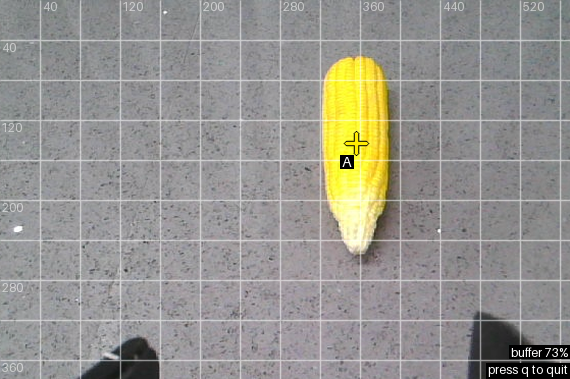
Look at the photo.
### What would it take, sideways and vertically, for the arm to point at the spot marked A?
right 2.9 cm, then up 0.8 cm

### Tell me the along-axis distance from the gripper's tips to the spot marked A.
24.7 cm

